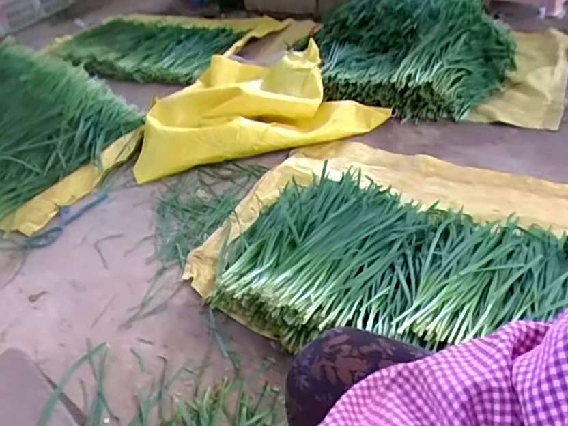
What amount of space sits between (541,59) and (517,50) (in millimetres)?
108

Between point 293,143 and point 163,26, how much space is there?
862mm

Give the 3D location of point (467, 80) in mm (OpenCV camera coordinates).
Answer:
(515, -370, 1397)

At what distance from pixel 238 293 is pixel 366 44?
0.846m

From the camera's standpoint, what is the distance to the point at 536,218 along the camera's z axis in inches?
38.38

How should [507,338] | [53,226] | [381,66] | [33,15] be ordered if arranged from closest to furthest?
[507,338] < [53,226] < [381,66] < [33,15]

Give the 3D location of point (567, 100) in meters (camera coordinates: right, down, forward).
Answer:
(0.767, -0.304, 1.348)

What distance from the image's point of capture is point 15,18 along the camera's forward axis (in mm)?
2247

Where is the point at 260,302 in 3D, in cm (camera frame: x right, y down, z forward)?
(-3.8, 14.3, 80.1)

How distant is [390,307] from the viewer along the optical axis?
0.757m

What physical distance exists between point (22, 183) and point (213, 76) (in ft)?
2.049

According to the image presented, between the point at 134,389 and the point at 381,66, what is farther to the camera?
the point at 381,66

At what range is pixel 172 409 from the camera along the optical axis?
78.2cm

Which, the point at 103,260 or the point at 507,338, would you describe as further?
the point at 103,260

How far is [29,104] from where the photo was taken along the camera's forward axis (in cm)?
130.5

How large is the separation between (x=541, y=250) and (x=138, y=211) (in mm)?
847

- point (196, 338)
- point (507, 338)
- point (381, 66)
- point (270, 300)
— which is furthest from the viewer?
point (381, 66)

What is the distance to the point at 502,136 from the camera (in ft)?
4.181

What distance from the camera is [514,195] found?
106.8cm

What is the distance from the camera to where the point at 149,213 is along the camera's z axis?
45.93 inches

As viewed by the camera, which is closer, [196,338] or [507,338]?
[507,338]

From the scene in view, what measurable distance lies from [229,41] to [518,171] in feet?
3.147

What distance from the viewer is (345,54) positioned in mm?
1373
